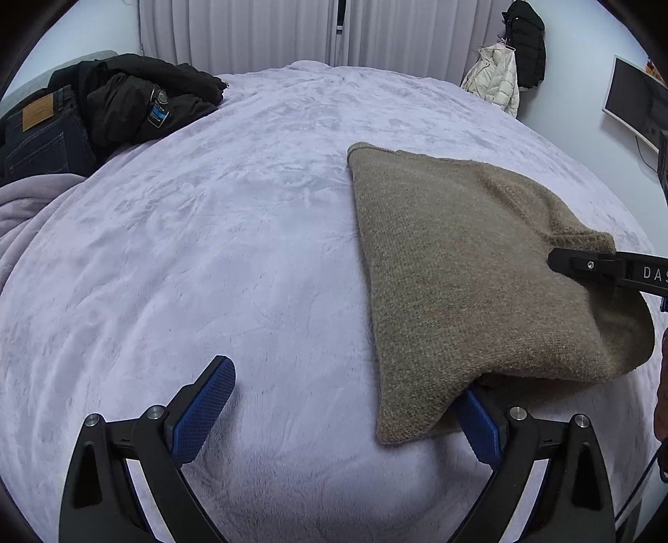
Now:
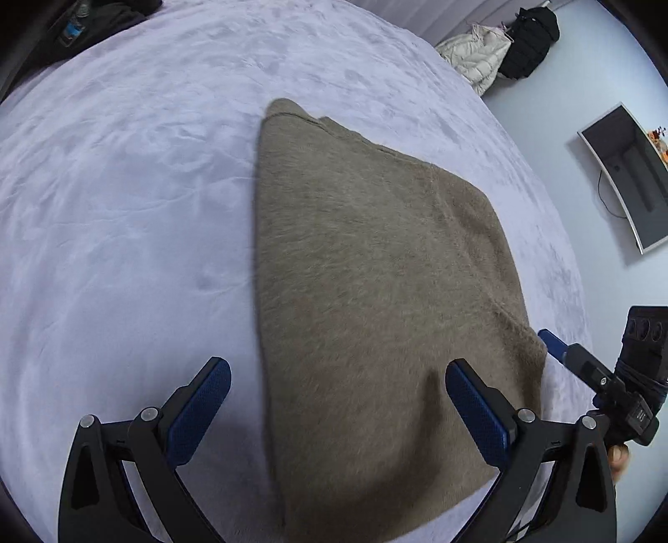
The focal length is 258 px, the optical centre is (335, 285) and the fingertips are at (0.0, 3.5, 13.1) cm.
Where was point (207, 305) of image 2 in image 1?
[322, 247]
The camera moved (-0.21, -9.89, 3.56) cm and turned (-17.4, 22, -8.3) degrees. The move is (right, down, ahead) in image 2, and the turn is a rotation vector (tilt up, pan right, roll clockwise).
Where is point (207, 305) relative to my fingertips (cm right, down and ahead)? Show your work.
Same point in image 1: (322, 247)
Lens distortion: small
With the camera's turn undone = (322, 247) rotated by (17.4, -22, 8.3) degrees = (221, 141)
Shift in y = 141 - 305 = -164 px
Pixels from centre = 141 - 285 = -144 px
Depth = (focal length * move down - pixels from centre * move ahead) / shift = (258 * (-9.89) - (-144) * 3.56) / (-164) = (-2551.62 - (-512.64)) / (-164) = -2038.98 / (-164) = 12.4 cm
Right of the camera ~ -6.8 cm
Down from the camera ~ 1.1 cm
Offset = (right, down, depth) - fingertips = (-6.8, 1.1, 12.4) - (0.0, 3.5, 13.1) = (-6.8, -2.4, -0.7) cm
Is that point where the fingertips would close? no
